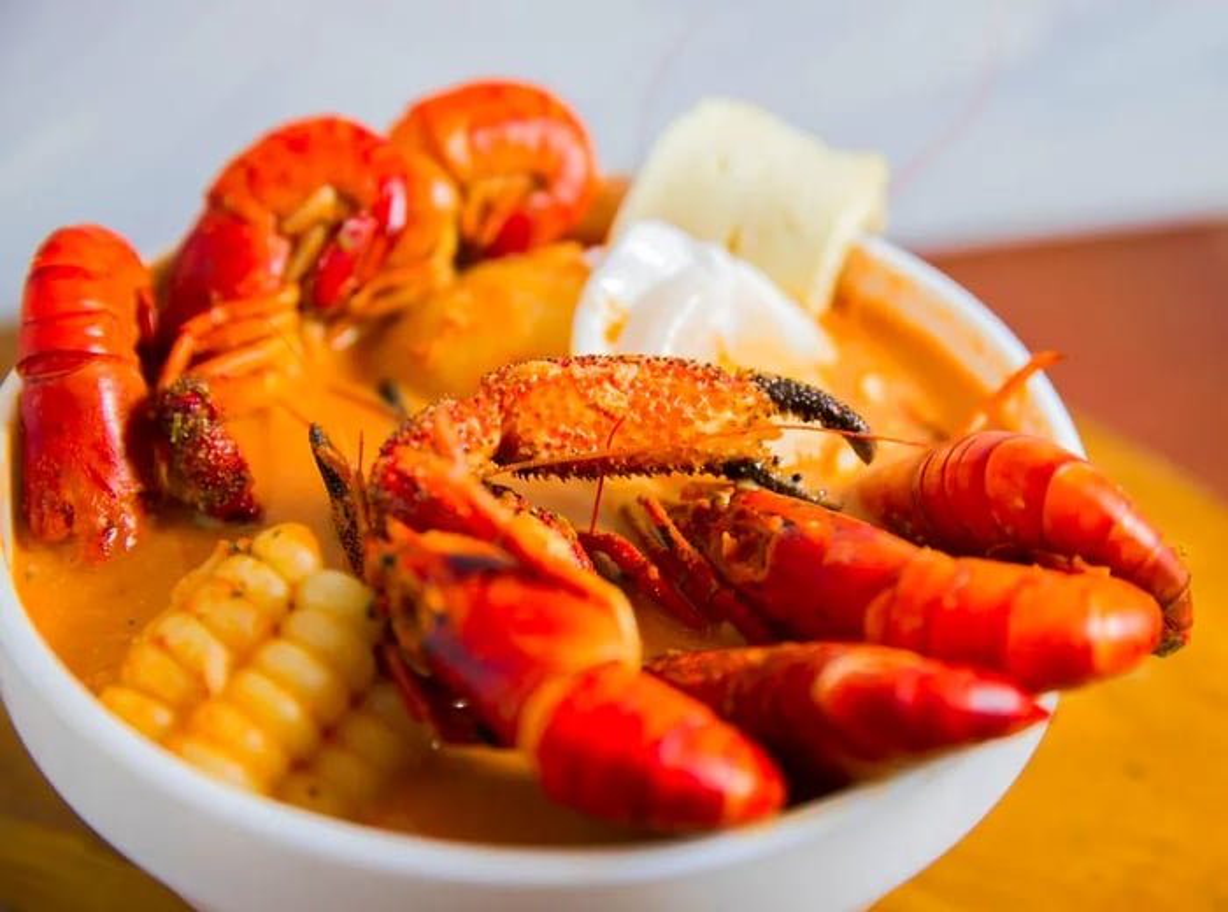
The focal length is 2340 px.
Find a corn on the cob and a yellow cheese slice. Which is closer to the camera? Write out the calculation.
Corn on the cob: pixel (269, 677), depth ≈ 39.2 cm
Yellow cheese slice: pixel (760, 193), depth ≈ 52.4 cm
Compare the depths: 39.2 < 52.4
Closer: corn on the cob
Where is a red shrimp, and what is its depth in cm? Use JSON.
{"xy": [85, 390], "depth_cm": 44.5}
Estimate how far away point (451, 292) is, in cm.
51.2
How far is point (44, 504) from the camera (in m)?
0.436
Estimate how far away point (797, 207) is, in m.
0.520
